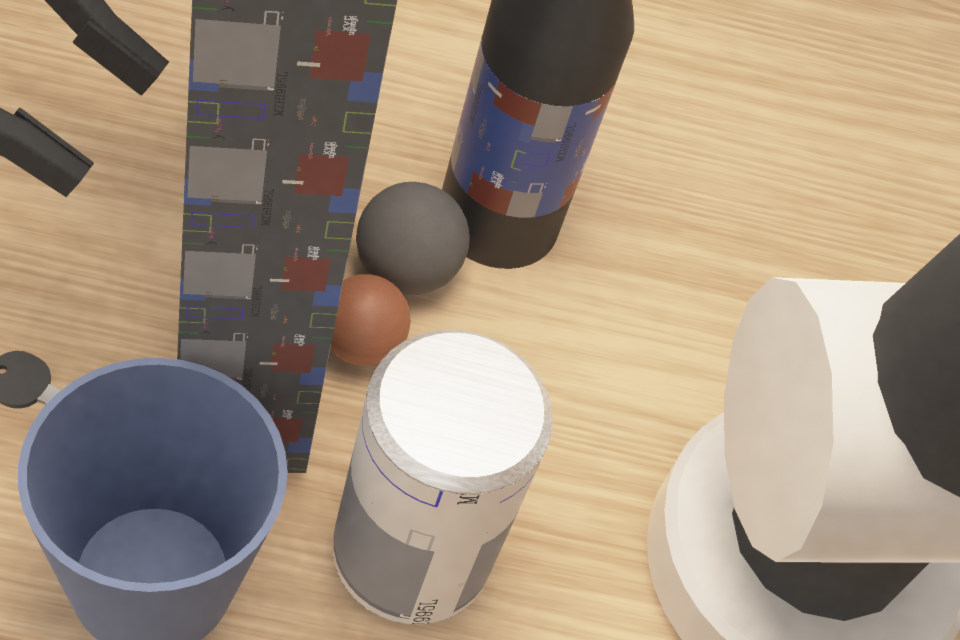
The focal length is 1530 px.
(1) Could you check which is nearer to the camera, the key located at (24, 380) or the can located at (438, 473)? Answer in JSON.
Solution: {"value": "can"}
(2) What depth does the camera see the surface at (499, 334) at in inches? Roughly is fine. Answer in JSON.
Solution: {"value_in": 27}
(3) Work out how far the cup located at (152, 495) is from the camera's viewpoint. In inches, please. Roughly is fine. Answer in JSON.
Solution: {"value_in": 24}
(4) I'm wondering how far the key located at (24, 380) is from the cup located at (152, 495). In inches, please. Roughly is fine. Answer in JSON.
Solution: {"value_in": 3}
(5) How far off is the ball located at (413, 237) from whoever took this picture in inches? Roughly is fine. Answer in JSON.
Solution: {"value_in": 26}
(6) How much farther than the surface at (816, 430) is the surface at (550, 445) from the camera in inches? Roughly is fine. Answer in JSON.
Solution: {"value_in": 6}
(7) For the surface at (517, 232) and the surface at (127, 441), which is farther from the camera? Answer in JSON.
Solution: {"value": "surface at (517, 232)"}
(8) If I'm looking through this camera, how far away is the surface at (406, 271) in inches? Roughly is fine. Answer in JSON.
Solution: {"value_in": 26}
